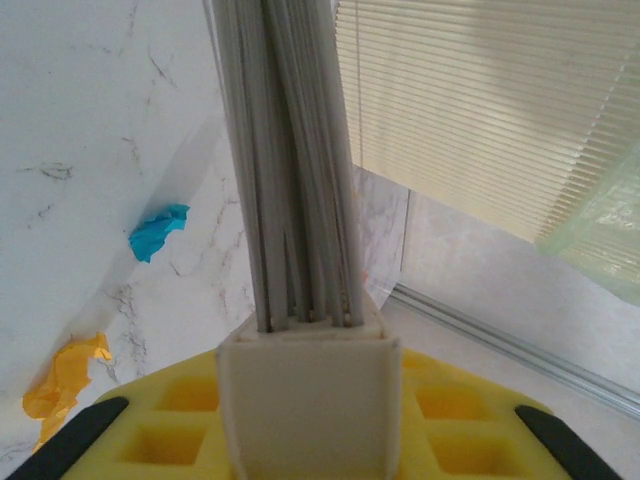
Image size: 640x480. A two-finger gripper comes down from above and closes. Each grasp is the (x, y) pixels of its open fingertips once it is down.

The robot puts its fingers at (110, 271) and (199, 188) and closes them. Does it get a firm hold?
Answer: No

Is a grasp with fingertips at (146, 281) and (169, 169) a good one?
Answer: Yes

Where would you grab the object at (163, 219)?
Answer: [[131, 209], [183, 235]]

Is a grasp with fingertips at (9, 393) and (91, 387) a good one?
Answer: Yes

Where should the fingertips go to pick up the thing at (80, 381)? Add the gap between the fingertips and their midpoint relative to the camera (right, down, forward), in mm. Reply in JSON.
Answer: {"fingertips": [[30, 380], [93, 380]], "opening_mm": 40, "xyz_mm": [-142, 79, 216]}

